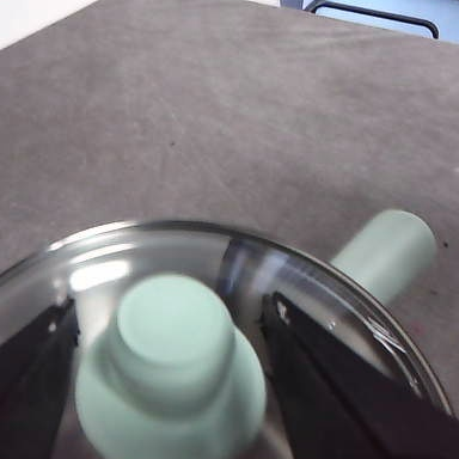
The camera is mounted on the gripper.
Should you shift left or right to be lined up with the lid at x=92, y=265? left
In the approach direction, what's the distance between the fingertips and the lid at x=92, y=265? 6.6cm
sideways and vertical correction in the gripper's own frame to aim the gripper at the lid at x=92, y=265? left 3.0cm; down 2.9cm
